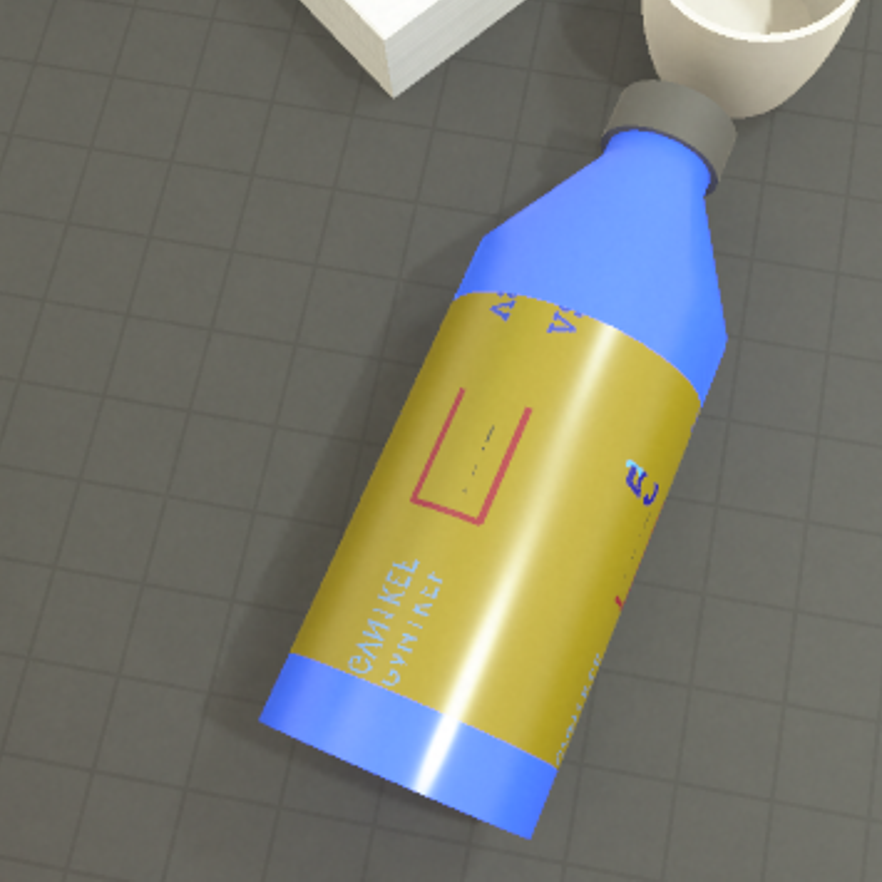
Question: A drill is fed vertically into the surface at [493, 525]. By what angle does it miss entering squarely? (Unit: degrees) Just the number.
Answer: 2

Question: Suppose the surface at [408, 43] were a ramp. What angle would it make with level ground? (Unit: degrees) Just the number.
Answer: 90

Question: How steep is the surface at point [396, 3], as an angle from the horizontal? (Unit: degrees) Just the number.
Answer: 0

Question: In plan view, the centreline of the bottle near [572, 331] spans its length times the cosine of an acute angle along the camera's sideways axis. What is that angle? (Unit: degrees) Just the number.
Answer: 66

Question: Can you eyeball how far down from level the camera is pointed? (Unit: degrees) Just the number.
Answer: 74

